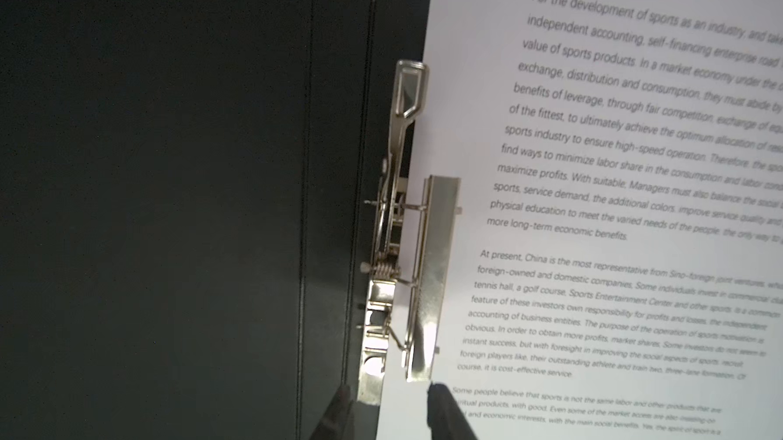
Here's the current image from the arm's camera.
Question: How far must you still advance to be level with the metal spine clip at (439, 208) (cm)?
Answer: 2.3 cm

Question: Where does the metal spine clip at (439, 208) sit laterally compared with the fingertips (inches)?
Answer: Right: 0.6 in

